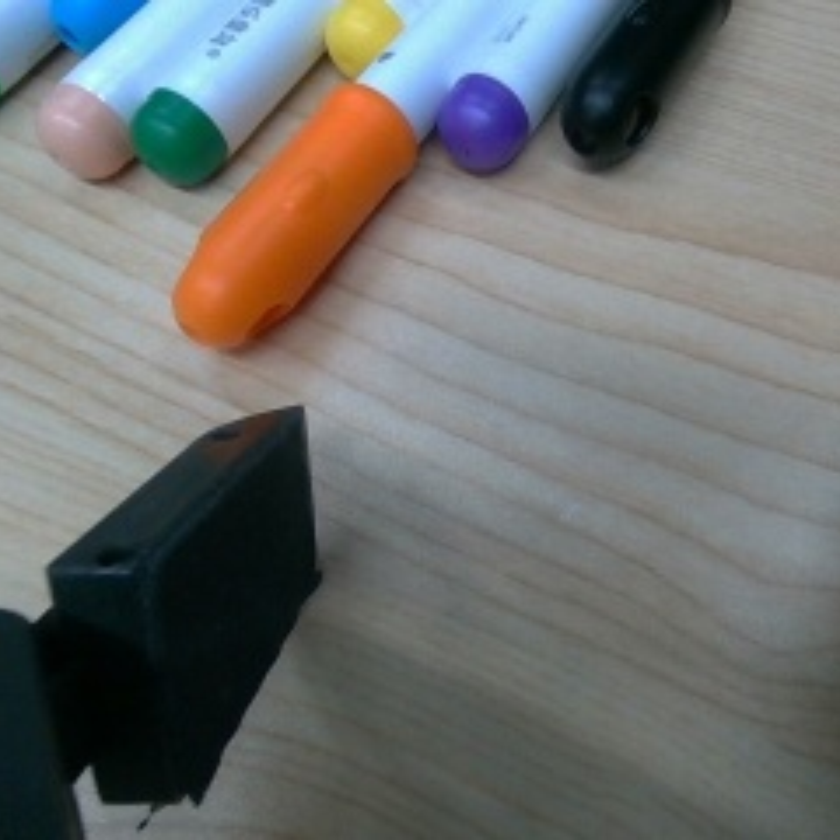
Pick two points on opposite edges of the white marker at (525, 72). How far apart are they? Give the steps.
Physical size ≈ 1.5 cm
Opposite edges: (485, 43), (558, 96)
Size in the image = √((558 - 485)² + (96 - 43)²) = 90 px
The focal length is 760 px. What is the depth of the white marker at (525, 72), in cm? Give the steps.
Depth = focal length × physical size / size in the image = 760 × 1.5 / 90 = 12.7 cm
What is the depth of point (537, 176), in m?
0.135
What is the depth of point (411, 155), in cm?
12.7
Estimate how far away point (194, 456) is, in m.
0.076
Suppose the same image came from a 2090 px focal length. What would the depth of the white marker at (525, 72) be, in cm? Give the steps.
Depth = focal length × physical size / size in the image = 2090 × 1.5 / 90 = 34.8 cm
